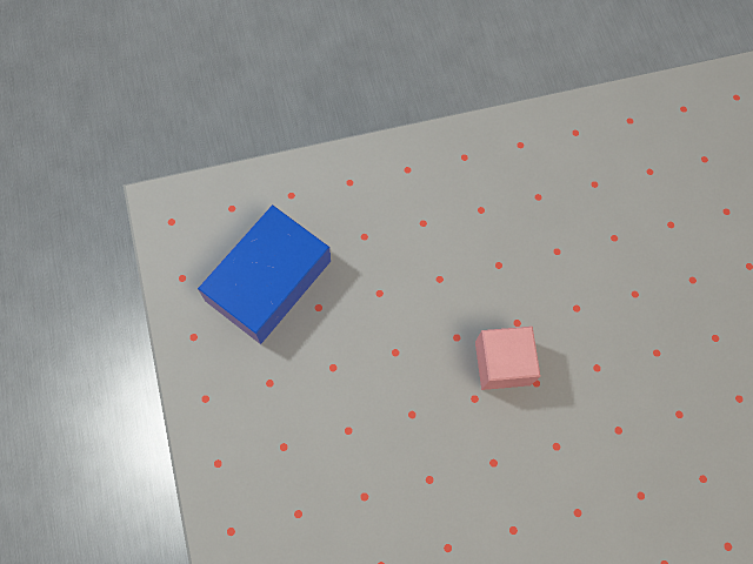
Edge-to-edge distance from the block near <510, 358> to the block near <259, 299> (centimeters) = 11
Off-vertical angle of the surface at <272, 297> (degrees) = 90
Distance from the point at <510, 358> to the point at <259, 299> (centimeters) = 16
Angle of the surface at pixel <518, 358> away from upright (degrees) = 90
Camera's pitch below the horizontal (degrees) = 72
